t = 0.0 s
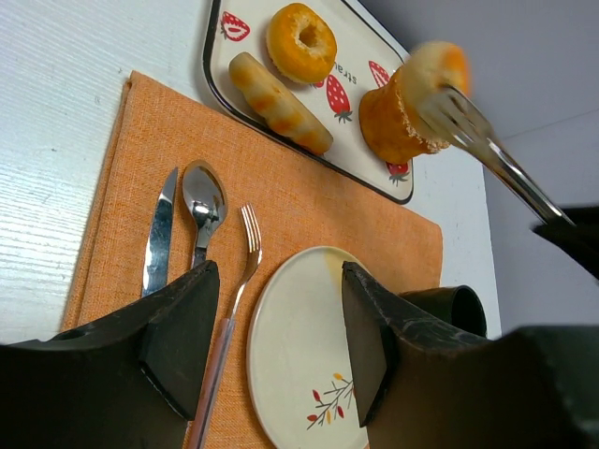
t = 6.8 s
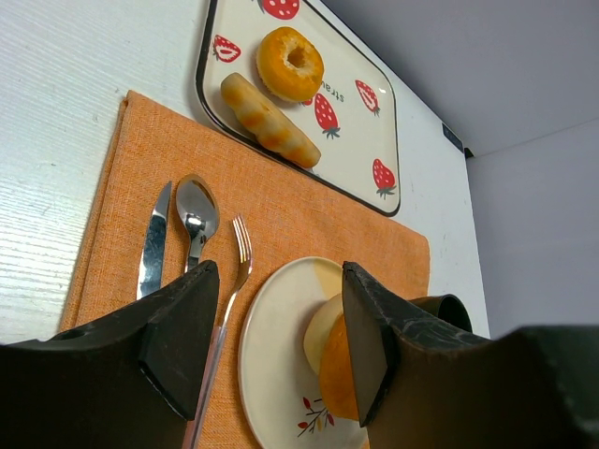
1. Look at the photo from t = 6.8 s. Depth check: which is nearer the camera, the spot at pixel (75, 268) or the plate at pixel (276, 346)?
the spot at pixel (75, 268)
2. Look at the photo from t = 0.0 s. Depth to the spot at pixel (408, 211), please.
50.6 centimeters
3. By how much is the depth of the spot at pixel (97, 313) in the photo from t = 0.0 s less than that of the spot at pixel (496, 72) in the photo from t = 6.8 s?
46.5 centimeters
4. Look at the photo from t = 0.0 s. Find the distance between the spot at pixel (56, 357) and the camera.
4.8 centimeters
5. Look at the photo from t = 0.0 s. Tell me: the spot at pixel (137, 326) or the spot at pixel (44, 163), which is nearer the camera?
the spot at pixel (137, 326)
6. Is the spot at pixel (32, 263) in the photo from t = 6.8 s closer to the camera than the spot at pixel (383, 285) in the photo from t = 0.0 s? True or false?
true
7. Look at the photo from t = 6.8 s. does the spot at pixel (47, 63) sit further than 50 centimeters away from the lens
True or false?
false
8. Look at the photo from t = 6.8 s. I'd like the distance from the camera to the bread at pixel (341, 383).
30.4 centimeters
